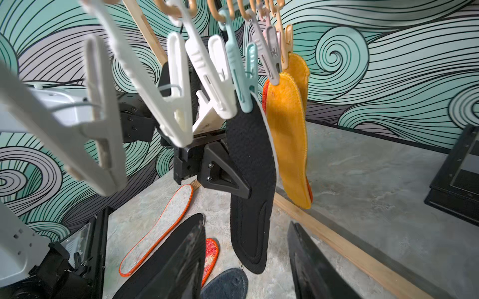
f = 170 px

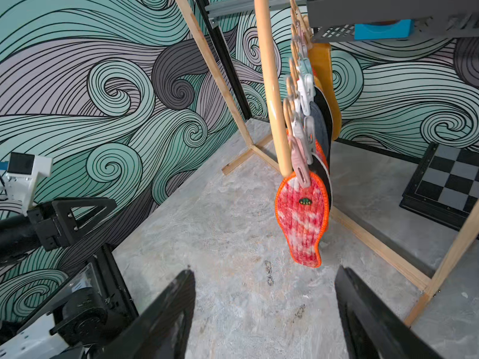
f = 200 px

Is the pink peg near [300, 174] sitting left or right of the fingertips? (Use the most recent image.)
right

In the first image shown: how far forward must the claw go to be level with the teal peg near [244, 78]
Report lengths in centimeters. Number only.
9

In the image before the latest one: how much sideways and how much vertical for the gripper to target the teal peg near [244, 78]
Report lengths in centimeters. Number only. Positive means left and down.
(0, -7)

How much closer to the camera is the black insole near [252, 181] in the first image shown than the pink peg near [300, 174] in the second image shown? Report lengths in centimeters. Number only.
5

